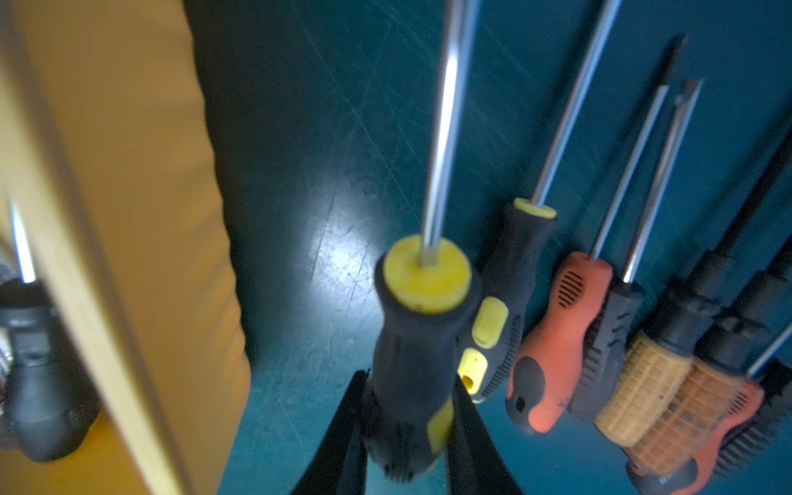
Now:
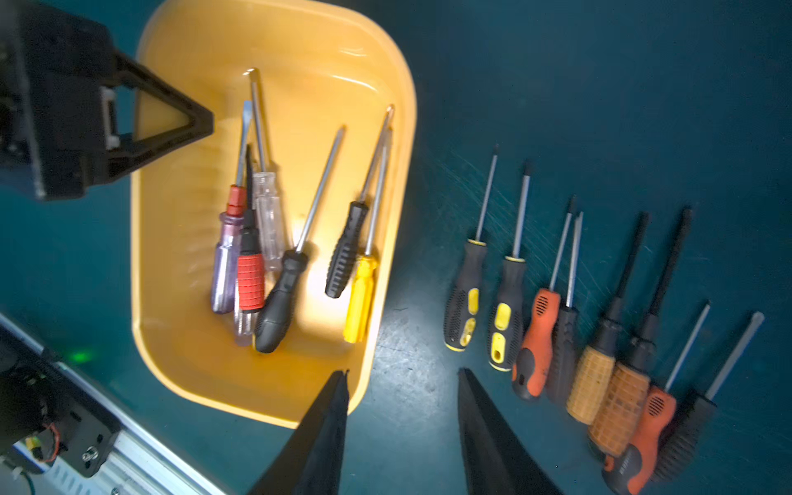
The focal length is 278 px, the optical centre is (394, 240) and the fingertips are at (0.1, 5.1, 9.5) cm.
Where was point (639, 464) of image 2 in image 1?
[692, 475]
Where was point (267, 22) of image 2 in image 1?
out of view
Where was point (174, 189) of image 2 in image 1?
out of view
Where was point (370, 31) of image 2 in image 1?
out of view
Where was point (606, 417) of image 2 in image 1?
[659, 433]
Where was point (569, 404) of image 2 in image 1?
[603, 419]
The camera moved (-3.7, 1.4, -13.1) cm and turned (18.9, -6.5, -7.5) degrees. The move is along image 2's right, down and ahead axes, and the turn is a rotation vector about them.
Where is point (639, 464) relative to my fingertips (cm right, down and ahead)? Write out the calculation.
Same point in image 1: (692, 475)
Lens distortion: small
Corrected for the turn = (692, 475) rotated by (-18.9, 6.5, 7.5) degrees = (928, 888)
Parallax in y = 888 - 464 = 424 px
Pixels from centre = 888 - 240 = 648 px
Depth = (focal length · move down - pixels from centre · move ahead) / parallax = (278 · 1.4 - 648 · (-13.1)) / 424 = (389.2 - (-8488.8)) / 424 = 8878 / 424 = 20.9 cm
Right of the camera ≈ 18.5 cm
Down from the camera ≈ 15.8 cm
From the fingertips = (right, down, depth) - fingertips = (18.5, 15.8, 20.9) - (0.1, 5.1, 9.5) = (18.4, 10.7, 11.4) cm
Is that point where the fingertips would close? no
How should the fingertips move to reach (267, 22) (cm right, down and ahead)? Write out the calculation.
Same point in image 1: out of view, so can't triangulate
Estimated depth ≈ 18.3 cm
Right of the camera ≈ -8.4 cm
Down from the camera ≈ -13.4 cm
From the fingertips = (right, down, depth) - fingertips = (-8.4, -13.4, 18.3) - (0.1, 5.1, 9.5) = (-8.5, -18.5, 8.8) cm
Is that point where the fingertips would close? no
